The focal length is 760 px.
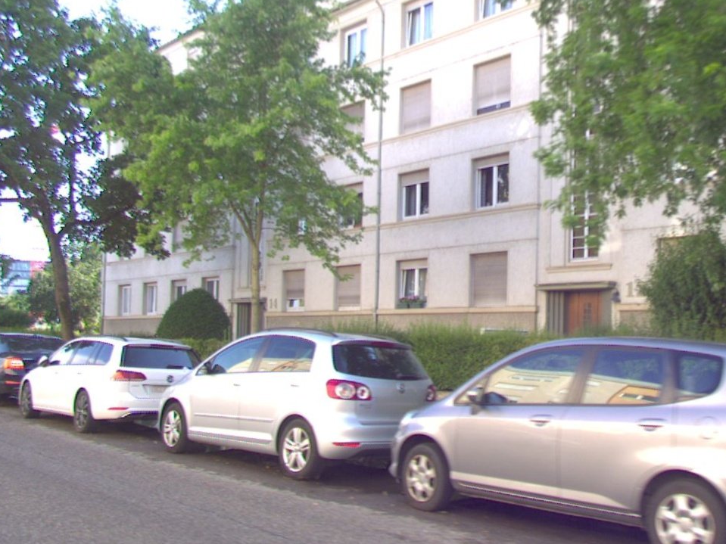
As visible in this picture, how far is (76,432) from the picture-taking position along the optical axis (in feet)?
37.6

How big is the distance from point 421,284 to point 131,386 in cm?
1610

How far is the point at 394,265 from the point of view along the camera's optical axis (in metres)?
27.0

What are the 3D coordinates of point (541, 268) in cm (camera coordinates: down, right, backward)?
(-14, 531, -2189)

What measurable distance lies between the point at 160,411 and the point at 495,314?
14591 mm

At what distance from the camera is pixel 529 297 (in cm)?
2206

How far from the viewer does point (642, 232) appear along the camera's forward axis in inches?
756

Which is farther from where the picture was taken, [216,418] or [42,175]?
[42,175]

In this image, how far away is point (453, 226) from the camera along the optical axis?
24787mm

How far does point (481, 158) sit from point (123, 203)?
15164 millimetres

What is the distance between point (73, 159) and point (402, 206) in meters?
10.9

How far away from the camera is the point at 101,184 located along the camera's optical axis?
26.6 metres

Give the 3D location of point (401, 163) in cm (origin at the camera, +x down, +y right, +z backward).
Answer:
(-369, 144, -2700)

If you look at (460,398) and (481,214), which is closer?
(460,398)

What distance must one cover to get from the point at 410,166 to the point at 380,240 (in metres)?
2.86

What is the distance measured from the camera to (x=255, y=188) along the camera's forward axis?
1706 cm

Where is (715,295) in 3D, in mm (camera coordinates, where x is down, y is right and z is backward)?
(374, 6126, -12365)

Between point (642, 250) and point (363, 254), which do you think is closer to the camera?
point (642, 250)

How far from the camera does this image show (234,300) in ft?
114

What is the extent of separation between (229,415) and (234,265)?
89.2 feet

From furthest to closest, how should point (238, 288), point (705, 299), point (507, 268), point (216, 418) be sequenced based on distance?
point (238, 288), point (507, 268), point (705, 299), point (216, 418)

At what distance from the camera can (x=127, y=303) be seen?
146ft

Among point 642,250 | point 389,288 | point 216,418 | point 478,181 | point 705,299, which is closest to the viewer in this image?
point 216,418
